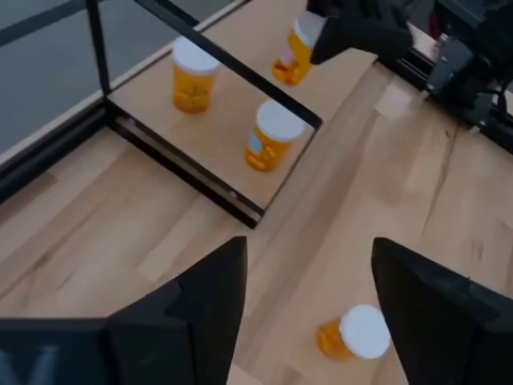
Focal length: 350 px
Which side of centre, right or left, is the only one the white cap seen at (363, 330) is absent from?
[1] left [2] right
[1]

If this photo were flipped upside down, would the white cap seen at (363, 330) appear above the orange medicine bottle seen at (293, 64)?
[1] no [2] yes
[2]

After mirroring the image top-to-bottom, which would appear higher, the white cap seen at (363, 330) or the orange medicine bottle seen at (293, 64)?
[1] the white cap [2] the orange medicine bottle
[1]

